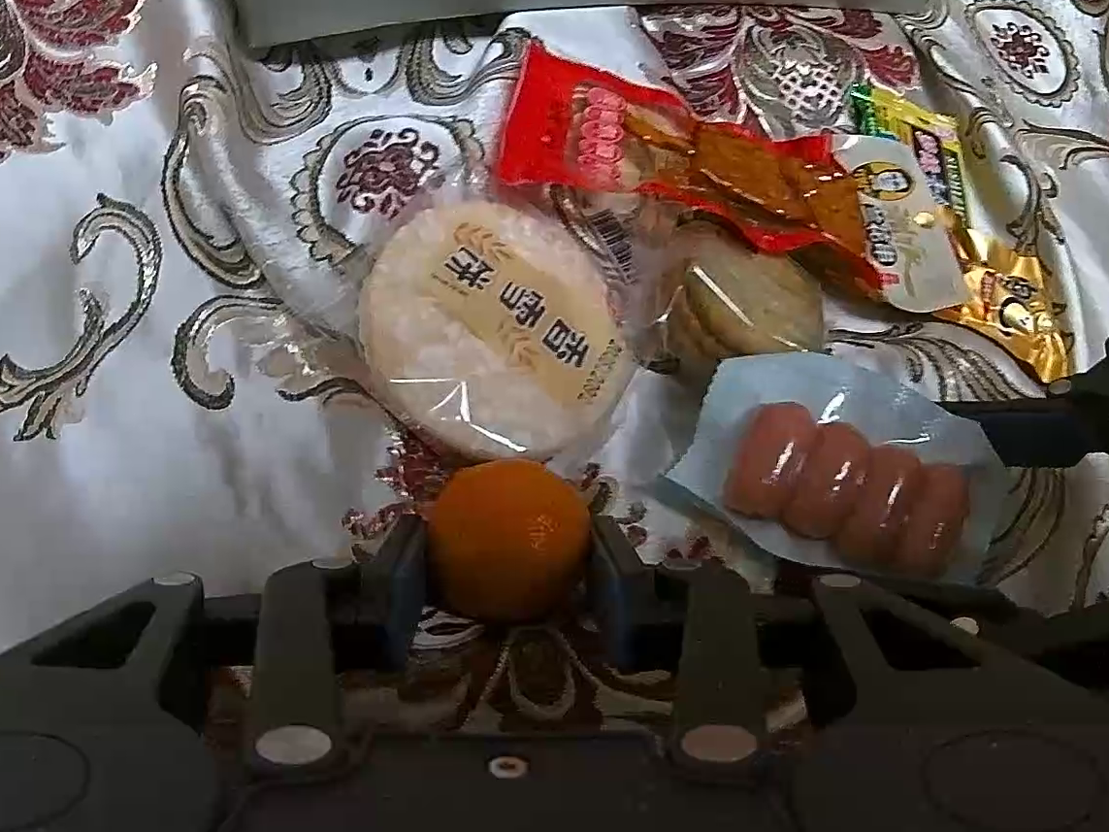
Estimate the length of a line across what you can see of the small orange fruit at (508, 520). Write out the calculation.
Physical size ~ 3.4 cm
Endpoints: (508, 459), (508, 622)
Apparent size = 622 - 459 = 163 px
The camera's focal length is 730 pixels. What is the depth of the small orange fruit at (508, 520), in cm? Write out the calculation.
Depth = focal length * physical size / apparent size = 730 * 3.4 / 163 = 15.2 cm
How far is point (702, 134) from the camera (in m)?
0.236
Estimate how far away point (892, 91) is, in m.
0.288
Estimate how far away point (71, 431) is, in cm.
16.3
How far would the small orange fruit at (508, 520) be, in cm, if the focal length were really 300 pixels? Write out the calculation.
Depth = focal length * physical size / apparent size = 300 * 3.4 / 163 = 6.3 cm
